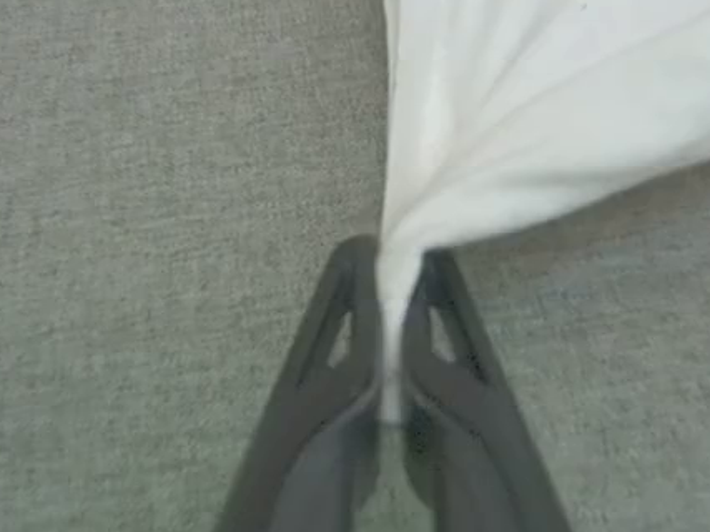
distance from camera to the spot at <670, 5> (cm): 14.0
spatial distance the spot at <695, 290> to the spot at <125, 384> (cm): 8.8
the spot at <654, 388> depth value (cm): 11.8
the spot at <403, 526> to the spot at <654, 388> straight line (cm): 4.1
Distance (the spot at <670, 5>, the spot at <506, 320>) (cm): 6.6
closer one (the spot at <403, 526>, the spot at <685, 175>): spot at <403, 526>
